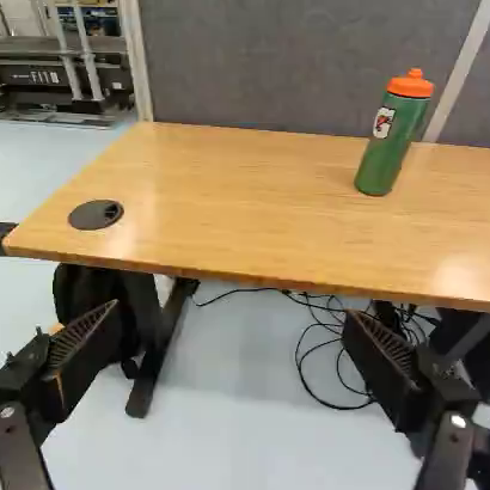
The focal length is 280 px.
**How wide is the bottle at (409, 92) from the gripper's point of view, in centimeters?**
6.5

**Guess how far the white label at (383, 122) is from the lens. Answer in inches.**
19.6

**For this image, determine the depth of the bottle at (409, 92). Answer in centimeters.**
45.1

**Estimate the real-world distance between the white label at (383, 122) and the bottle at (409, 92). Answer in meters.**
0.057

